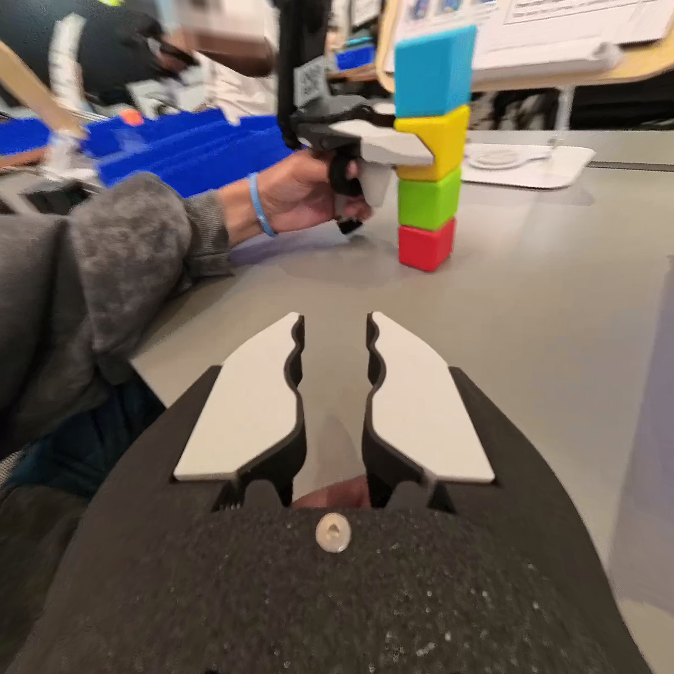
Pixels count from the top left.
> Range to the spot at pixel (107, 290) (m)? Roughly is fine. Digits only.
0.25
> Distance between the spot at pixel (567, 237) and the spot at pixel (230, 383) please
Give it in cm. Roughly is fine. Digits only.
36
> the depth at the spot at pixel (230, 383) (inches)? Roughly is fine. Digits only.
3
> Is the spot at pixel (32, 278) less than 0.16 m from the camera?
No.
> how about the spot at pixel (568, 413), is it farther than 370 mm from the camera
No.
